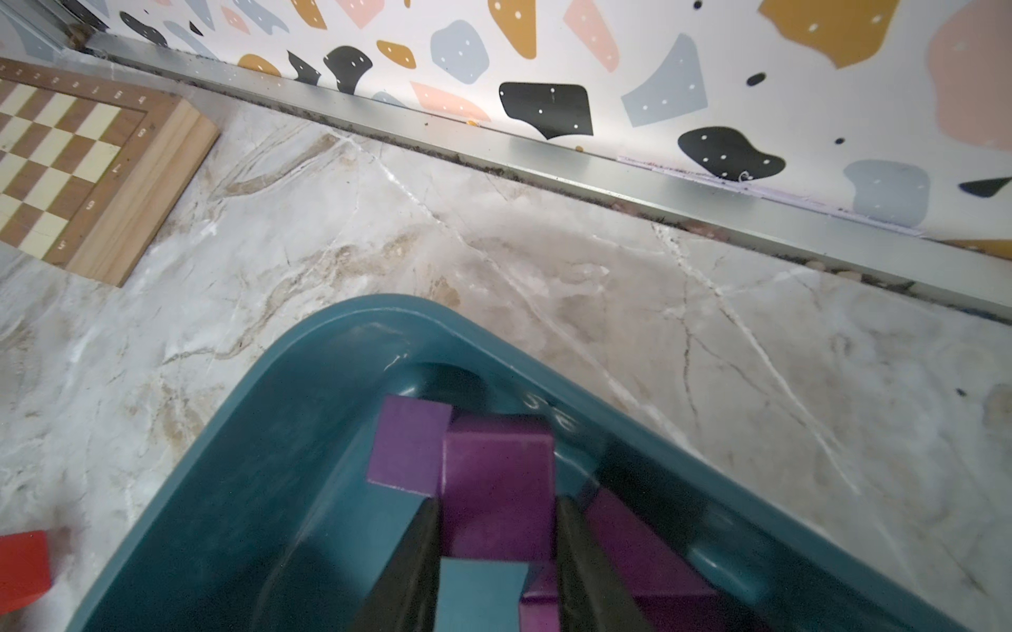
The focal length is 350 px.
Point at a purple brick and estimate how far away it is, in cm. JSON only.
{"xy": [497, 451], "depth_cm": 9.2}
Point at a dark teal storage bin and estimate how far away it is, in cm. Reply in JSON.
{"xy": [261, 541], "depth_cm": 14.0}
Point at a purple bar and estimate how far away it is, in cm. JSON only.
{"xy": [406, 462], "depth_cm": 12.9}
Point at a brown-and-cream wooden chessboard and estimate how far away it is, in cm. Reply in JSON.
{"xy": [103, 146], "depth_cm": 22.6}
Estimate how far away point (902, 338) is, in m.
0.141
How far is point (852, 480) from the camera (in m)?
0.130
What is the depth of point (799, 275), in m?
0.155
